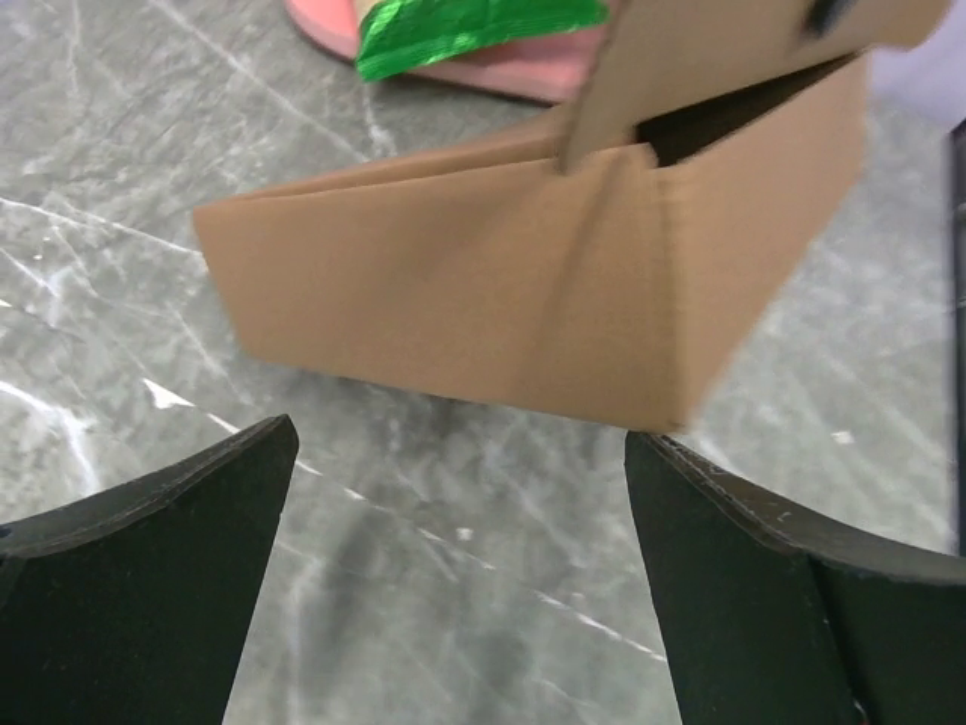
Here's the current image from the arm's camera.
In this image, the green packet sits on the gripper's left.
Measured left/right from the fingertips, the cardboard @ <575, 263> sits 2.6 cm to the right.
